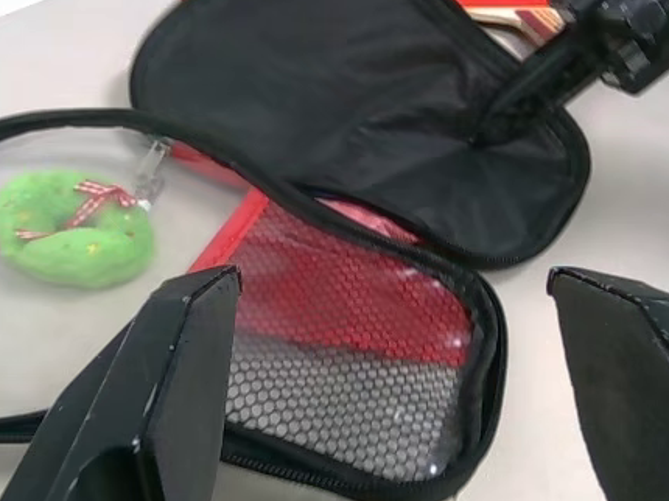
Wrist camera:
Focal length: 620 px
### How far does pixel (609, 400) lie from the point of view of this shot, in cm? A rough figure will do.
I'd say 8 centimeters.

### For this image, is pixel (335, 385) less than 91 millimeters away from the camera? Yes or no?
No.

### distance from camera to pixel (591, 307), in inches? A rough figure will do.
About 4 inches.

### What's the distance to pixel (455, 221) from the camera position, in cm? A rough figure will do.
Approximately 30 centimeters.

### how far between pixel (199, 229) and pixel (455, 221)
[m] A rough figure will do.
About 0.12 meters.

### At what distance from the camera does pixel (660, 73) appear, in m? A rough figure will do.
Depth: 0.28 meters.

